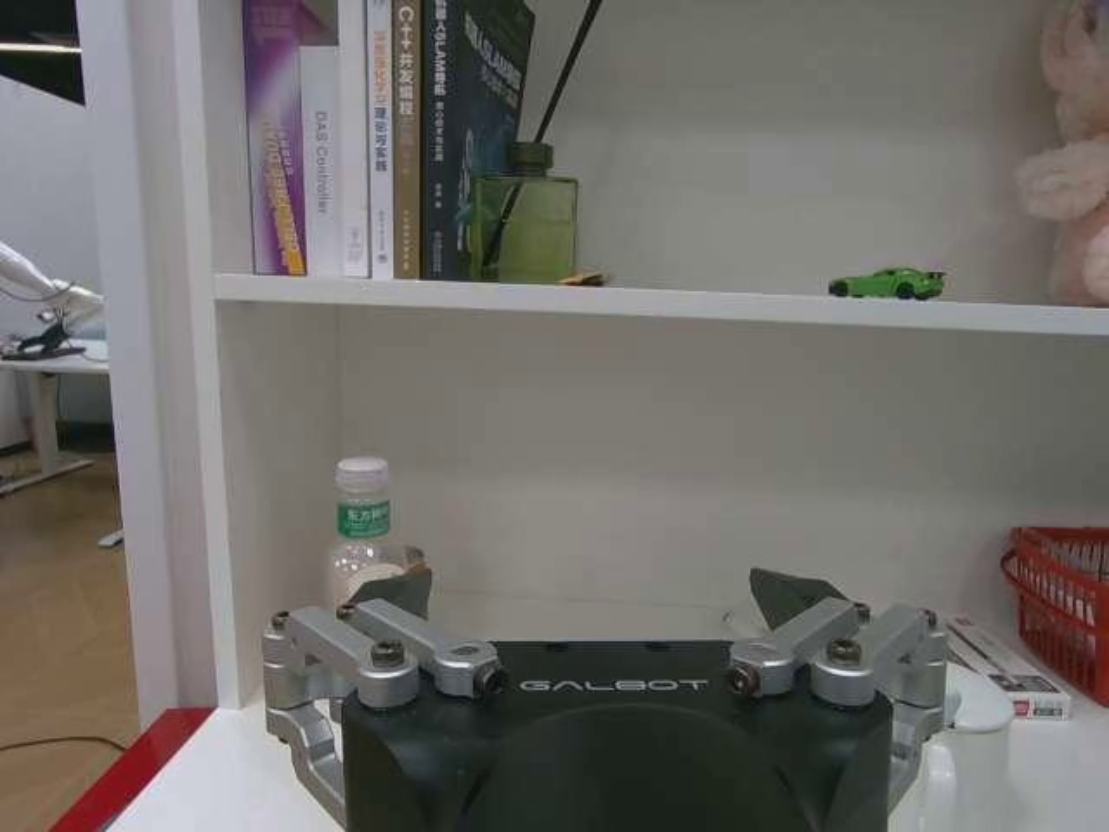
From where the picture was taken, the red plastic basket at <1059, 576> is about 62.3 centimeters away.
